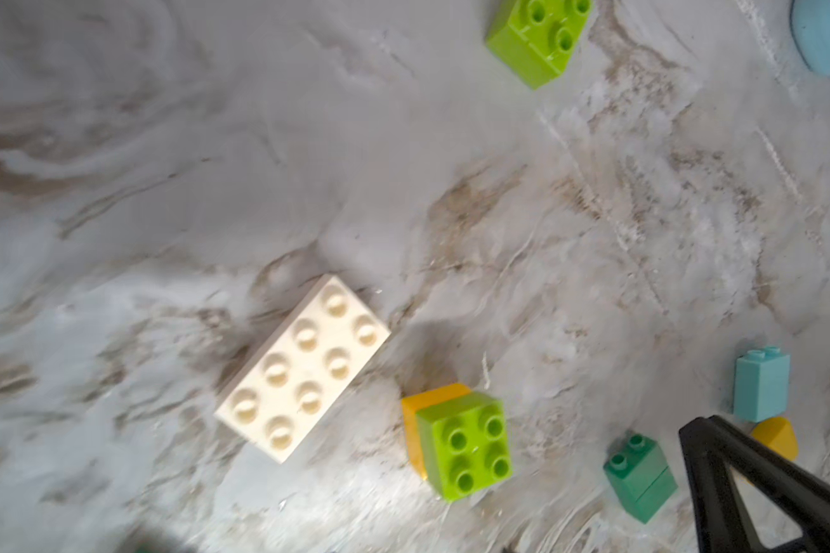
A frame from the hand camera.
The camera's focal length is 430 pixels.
A vertical partition drawn in the image halfway between the lime brick @ (x=537, y=26) and the light-blue brick @ (x=761, y=370) splits the picture in two. Which part holds the light-blue brick @ (x=761, y=370): right or left? Format: JSON
=> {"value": "right"}
Setting something down next to the light-blue brick @ (x=761, y=370) but not between the light-blue brick @ (x=761, y=370) and the lime brick @ (x=537, y=26), which side of the light-blue brick @ (x=761, y=370) should it go, left or right? Format: JSON
=> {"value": "right"}
If a grayscale depth render shows close things white and distant things black, which would be blacker, the lime brick @ (x=537, y=26) or the light-blue brick @ (x=761, y=370)? Format: JSON
=> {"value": "the light-blue brick"}
Would a camera move just long enough to touch the light-blue brick @ (x=761, y=370) be too short to touch the lime brick @ (x=537, y=26)? Format: JSON
=> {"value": "no"}
